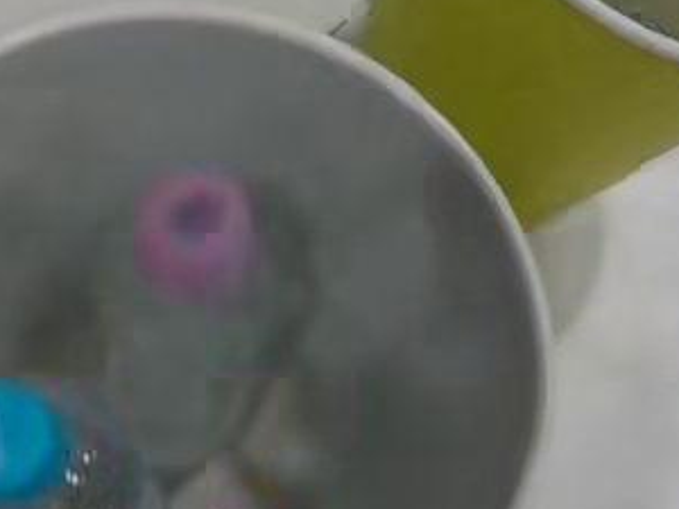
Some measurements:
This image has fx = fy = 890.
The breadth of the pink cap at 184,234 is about 0.037 m.
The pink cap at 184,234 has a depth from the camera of 0.262 m.
